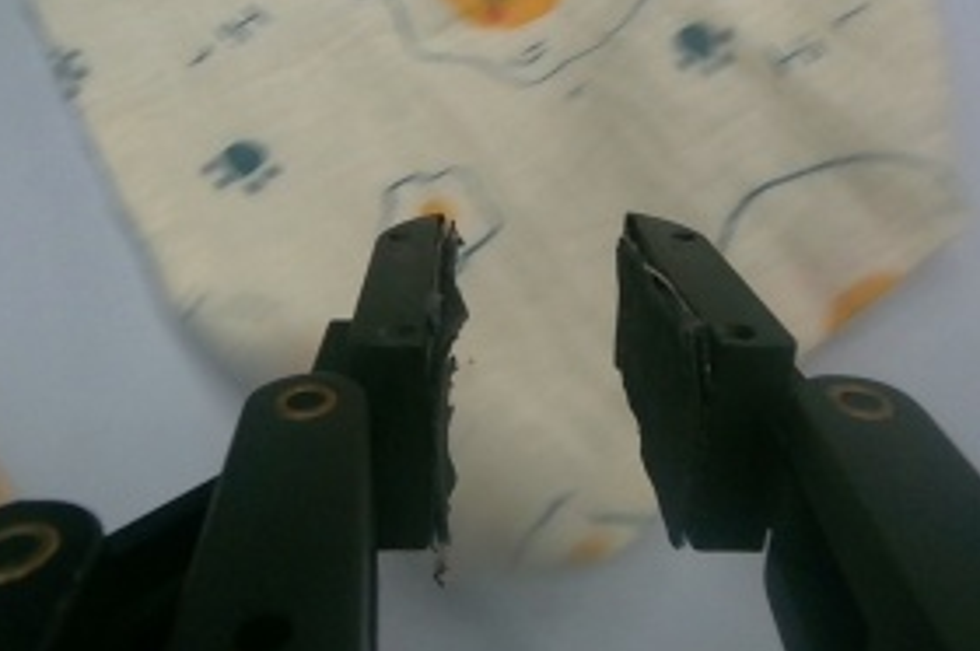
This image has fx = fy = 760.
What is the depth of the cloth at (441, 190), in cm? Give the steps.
Real size ≈ 20.6 cm
Edges: (117, 190), (953, 190)
Size in the image = 953 − 117 = 836 px
Depth = focal length × real size ÷ size in the image = 760 × 20.6 ÷ 836 = 18.7 cm
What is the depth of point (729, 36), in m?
0.21
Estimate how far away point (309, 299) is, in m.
0.17
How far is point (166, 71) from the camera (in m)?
0.20
